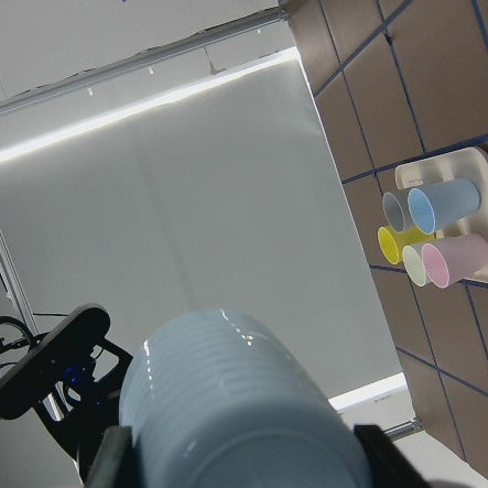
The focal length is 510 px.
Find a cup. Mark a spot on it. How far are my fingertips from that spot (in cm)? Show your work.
Where the fingertips would meet: at (243, 448), depth ≈ 16.0 cm
Cup: at (452, 259), depth ≈ 79.6 cm
Ahead = object depth - fingertip depth = 79.6 - 16.0 = 63.6 cm
Right of the fingertips ≈ 37.1 cm
Down from the fingertips ≈ -6.5 cm
Straight-line distance = √(ahead² + right² + down²) = √(63.6² + 37.1² + (-6.5)²) = 73.9 cm
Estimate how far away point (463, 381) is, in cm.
107.1
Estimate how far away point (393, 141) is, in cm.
100.7
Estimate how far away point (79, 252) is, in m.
2.531
